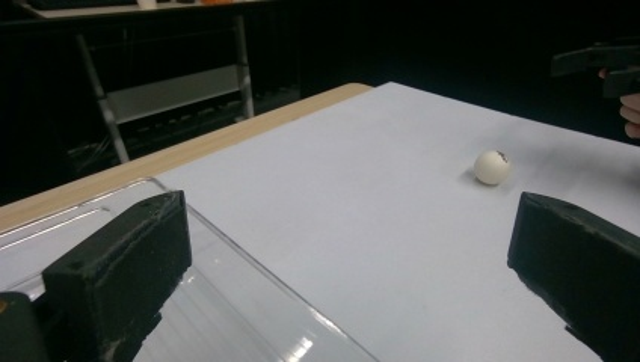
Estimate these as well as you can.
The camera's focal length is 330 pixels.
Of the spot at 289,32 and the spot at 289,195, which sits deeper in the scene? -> The spot at 289,32.
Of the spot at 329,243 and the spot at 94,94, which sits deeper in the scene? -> The spot at 94,94.
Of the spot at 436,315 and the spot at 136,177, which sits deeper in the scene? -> The spot at 136,177.
